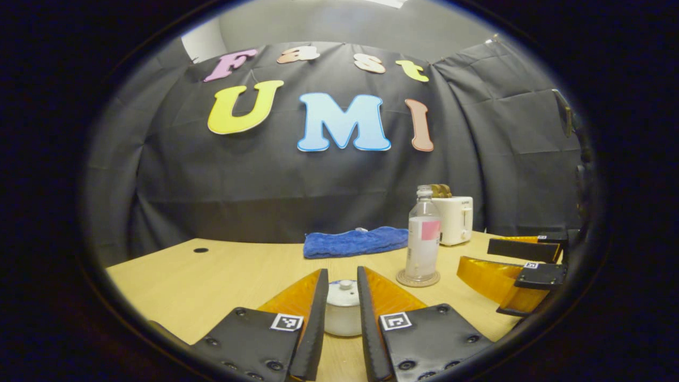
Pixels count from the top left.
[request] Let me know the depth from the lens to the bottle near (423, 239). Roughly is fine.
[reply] 27cm
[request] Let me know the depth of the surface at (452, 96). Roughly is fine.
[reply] 77cm
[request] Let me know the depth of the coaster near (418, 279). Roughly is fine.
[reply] 27cm
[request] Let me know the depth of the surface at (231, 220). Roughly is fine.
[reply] 57cm
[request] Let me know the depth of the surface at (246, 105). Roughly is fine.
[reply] 58cm
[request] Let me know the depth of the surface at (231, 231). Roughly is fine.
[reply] 57cm
